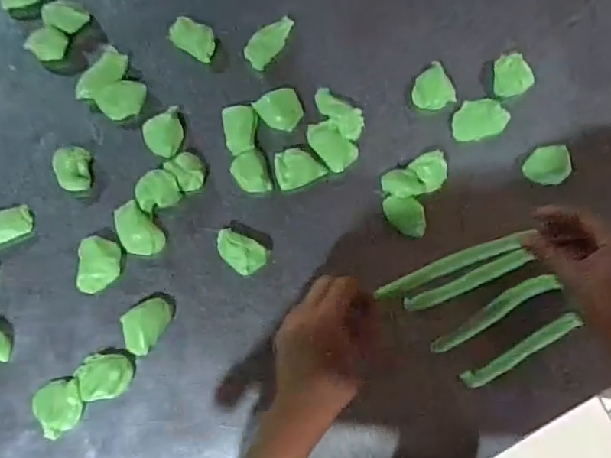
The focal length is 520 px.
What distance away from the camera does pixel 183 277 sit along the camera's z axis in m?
0.54

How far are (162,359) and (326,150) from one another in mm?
272

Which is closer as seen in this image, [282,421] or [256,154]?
[282,421]

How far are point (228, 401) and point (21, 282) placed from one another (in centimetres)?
24.0

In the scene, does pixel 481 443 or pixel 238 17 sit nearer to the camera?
pixel 481 443

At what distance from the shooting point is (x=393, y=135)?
57.5 cm

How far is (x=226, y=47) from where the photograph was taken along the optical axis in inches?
23.63

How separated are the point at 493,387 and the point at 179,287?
32.9 centimetres

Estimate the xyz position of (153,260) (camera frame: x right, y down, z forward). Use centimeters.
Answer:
(-15.6, 3.2, 53.7)

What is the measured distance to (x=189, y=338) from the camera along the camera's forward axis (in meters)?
0.52

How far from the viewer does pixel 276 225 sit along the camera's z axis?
0.55m

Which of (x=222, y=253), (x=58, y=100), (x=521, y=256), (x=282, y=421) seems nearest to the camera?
(x=282, y=421)

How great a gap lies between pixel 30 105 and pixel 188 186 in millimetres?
209

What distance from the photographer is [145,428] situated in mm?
494

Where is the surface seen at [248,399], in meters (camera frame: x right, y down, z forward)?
(-0.056, 0.167, 0.508)

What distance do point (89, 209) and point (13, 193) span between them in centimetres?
8.3

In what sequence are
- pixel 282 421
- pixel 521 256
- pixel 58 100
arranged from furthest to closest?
pixel 58 100 → pixel 521 256 → pixel 282 421

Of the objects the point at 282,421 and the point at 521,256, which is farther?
the point at 521,256

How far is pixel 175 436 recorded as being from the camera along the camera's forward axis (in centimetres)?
49.5

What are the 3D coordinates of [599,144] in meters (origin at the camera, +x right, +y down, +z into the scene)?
(0.337, -0.097, 0.581)

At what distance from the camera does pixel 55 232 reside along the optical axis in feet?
1.78

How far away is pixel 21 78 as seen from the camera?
597mm

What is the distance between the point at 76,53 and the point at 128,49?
0.06 metres
